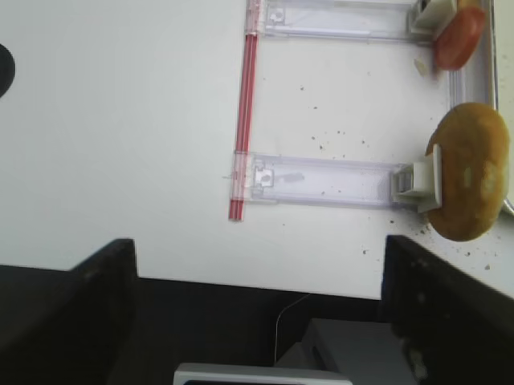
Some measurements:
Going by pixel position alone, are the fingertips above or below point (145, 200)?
below

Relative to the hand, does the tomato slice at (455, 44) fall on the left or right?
right

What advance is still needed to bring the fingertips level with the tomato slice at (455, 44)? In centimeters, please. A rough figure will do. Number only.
19

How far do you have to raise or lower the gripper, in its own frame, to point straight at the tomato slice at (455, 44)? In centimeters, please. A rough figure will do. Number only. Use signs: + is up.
5

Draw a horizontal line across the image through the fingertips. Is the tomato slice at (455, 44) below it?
no

